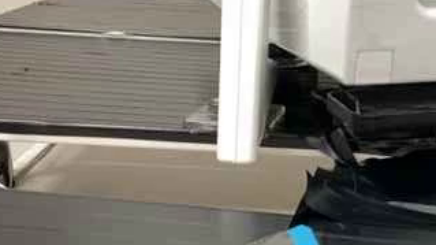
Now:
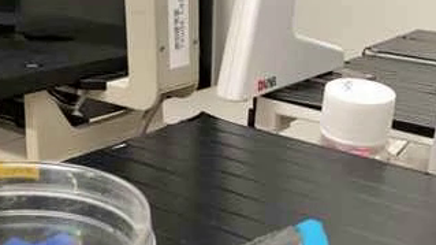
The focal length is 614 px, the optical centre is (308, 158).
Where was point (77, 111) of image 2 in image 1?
out of view
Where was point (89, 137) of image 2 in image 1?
out of view
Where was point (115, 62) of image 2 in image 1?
out of view
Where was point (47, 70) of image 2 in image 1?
out of view
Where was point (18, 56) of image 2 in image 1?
out of view
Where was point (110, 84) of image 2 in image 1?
out of view
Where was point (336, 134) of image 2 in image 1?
out of view
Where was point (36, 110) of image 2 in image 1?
out of view
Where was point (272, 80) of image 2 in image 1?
out of view
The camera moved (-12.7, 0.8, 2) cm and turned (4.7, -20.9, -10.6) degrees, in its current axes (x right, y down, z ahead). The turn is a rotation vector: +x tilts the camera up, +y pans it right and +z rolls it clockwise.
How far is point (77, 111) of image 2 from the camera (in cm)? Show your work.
Same point in image 1: out of view, so can't triangulate
Depth ≈ 41.4 cm
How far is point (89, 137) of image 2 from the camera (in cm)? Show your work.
Same point in image 1: out of view, so can't triangulate
Depth ≈ 42.2 cm
